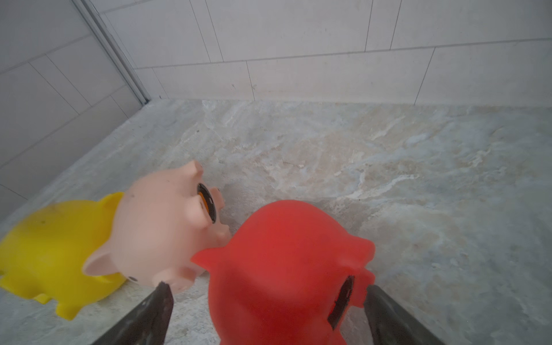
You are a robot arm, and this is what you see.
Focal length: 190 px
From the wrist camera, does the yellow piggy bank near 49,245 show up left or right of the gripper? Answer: left
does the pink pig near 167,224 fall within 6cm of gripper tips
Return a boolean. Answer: false
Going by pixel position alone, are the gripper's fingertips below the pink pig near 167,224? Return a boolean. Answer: true
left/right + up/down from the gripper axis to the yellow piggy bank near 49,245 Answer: left: 7.6in and down: 1.3in
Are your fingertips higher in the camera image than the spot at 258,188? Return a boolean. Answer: false
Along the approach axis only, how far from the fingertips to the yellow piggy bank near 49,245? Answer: 2.6in
